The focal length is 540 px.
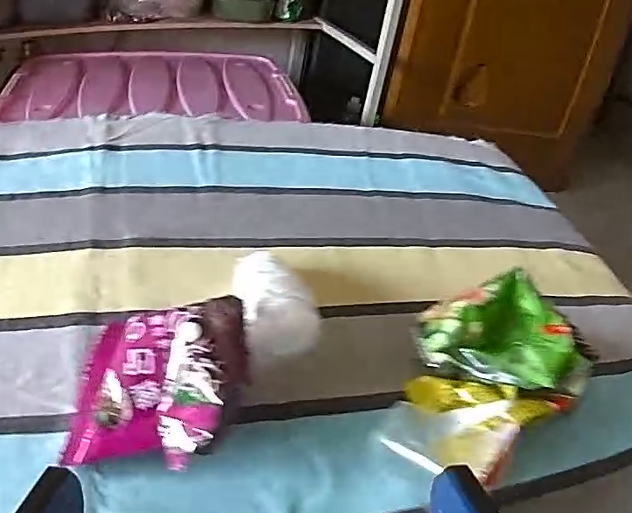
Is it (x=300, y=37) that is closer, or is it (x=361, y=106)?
(x=361, y=106)

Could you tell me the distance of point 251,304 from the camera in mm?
203

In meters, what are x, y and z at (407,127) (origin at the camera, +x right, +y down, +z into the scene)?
(0.228, -0.320, 1.295)

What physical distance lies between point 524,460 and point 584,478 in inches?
1.24

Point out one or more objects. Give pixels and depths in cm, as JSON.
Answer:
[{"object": "pink snack packet", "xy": [149, 393], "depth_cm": 15.9}]

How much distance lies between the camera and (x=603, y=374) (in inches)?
9.93

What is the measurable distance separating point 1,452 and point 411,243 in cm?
23.4

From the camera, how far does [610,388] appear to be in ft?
0.805

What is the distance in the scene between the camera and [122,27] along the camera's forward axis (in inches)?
39.57

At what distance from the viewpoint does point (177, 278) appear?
244 millimetres

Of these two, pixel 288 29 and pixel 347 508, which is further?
pixel 288 29

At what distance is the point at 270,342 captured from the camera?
194mm

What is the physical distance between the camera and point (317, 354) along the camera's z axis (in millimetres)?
224

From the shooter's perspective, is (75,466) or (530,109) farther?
(530,109)

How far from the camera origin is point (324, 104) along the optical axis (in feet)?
4.338

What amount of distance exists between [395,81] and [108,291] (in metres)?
1.106

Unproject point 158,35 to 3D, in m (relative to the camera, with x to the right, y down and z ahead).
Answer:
(-0.334, -0.501, 1.095)

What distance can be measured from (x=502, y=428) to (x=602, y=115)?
120.92 inches
